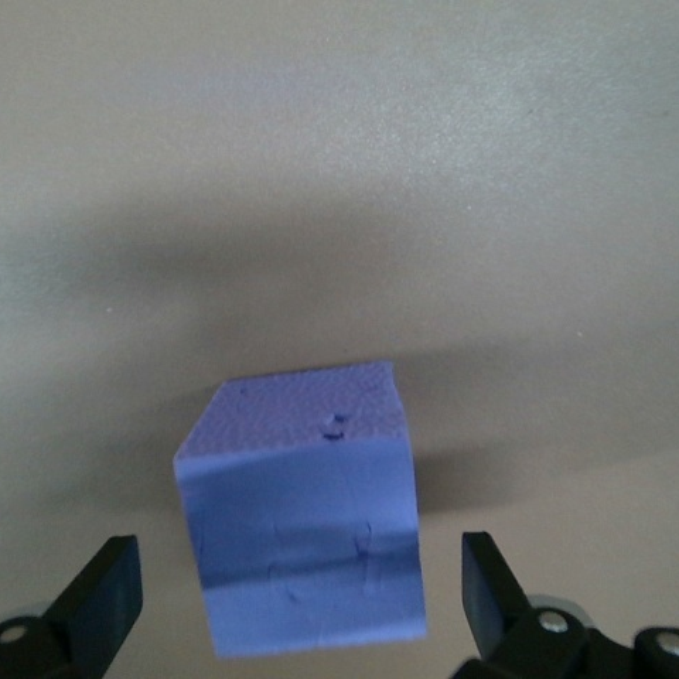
1. How far above or below the gripper's pointing line is the light blue block in the wrist camera image?
A) 32 mm up
B) 32 mm down
A)
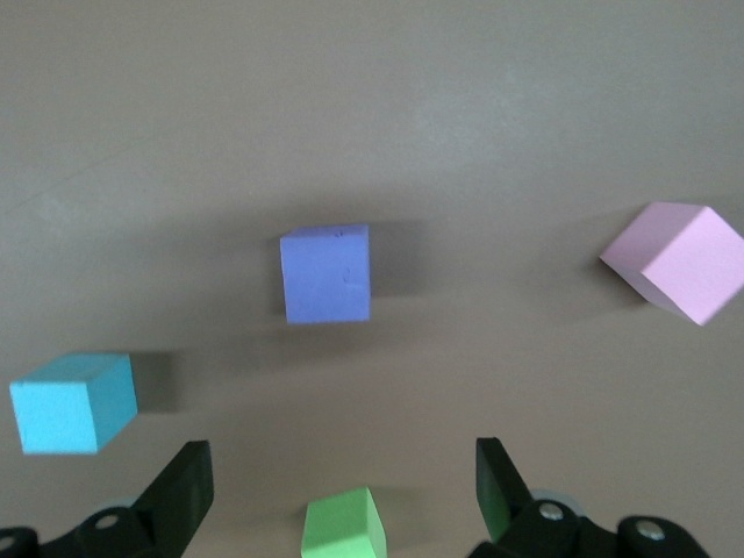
2. How far above or below the gripper's pointing line is the green block located at (x=342, y=522) in the wrist camera image?
A) 176 mm up
B) 176 mm down
B)
